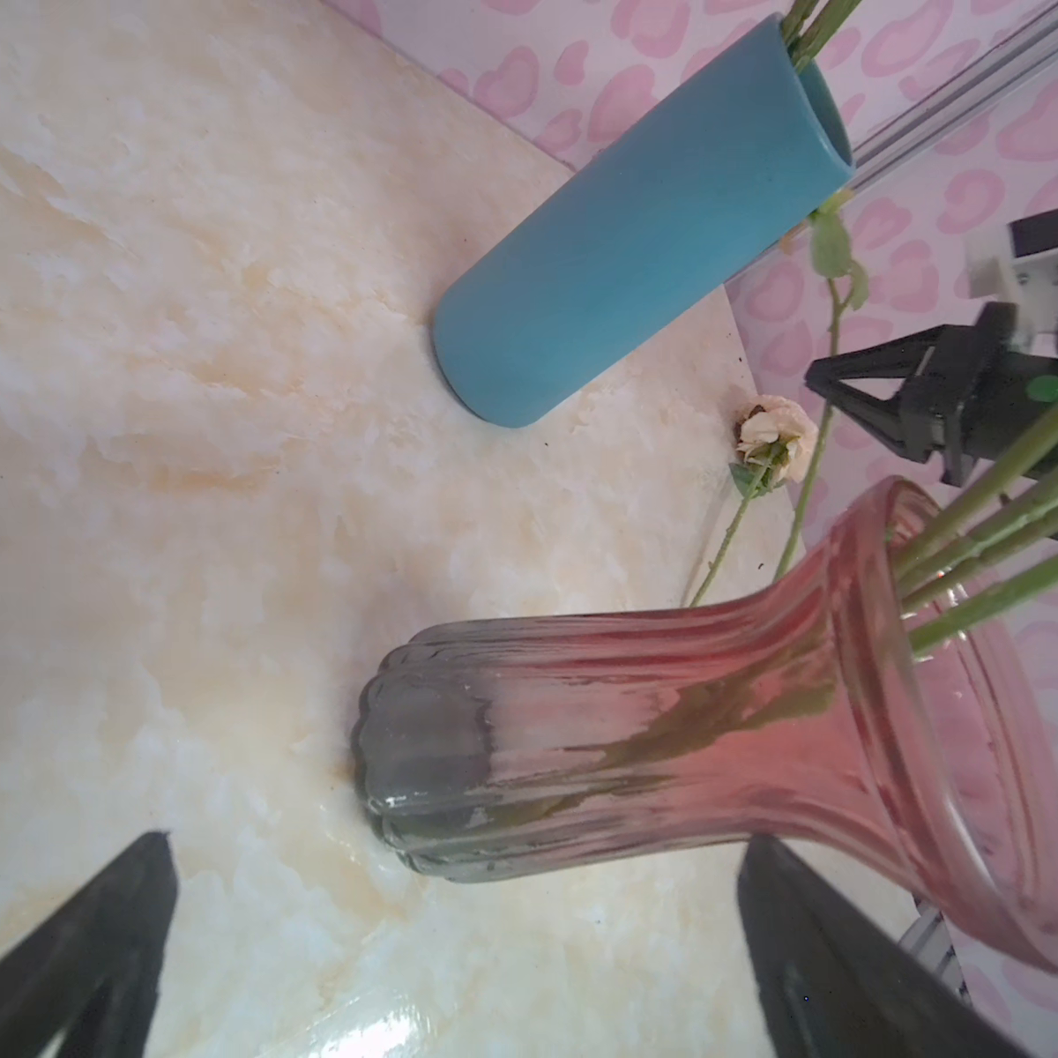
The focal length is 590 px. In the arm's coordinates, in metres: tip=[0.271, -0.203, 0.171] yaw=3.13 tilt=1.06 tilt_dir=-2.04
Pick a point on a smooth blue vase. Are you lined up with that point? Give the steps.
Smooth blue vase: at (723, 167)
Going straight down, the gripper lands at: (157, 847)
Gap right in the image ~ 0.127 m
Gap up in the image ~ 0.238 m
Image right, in the arm's axes = (cos(yaw), sin(yaw)) = (cos(3.13), sin(3.13)) = (-1.000, 0.012)
Image up, in the arm's axes = (-sin(yaw), cos(yaw)) = (-0.012, -1.000)
Move = gap right * image right + gap up * image up = 0.127 * (-1.000, 0.012) + 0.238 * (-0.012, -1.000) = (-0.130, -0.236) m
Target = tip + move = (0.271, -0.203) + (-0.130, -0.236) = (0.141, -0.439) m
Distance to move = sqrt((-0.130)**2 + (-0.236)**2) = 0.269 m
Lined up (within 0.02 m)? 0.269 >= 0.02, so no
